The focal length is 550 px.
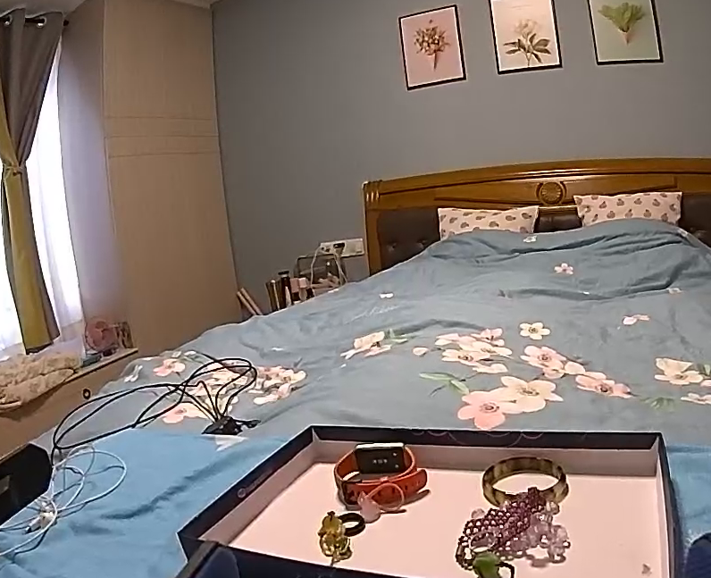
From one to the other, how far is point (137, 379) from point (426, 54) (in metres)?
2.036

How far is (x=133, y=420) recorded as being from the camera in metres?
0.967

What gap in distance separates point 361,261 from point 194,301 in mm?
971

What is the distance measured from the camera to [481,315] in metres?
1.107

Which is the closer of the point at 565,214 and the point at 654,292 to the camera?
the point at 654,292

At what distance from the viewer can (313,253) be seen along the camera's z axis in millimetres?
3001

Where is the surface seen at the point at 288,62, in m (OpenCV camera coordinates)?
(-0.414, -1.269, 2.884)

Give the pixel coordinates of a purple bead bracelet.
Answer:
(514, 535)

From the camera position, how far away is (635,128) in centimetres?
210.6

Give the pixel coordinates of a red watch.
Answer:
[381, 470]

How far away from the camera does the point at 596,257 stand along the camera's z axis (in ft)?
5.939

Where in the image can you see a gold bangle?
[524, 480]

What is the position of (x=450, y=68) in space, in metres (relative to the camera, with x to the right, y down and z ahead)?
(0.407, -1.071, 2.461)

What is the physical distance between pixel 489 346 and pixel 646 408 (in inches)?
13.47

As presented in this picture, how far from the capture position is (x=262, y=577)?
0.290m

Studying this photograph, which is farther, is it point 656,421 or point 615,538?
point 656,421

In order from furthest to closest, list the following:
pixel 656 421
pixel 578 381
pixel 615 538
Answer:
pixel 578 381
pixel 656 421
pixel 615 538

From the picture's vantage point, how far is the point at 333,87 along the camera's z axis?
9.108ft

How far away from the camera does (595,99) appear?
7.122ft

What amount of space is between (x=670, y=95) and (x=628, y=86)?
0.619 ft
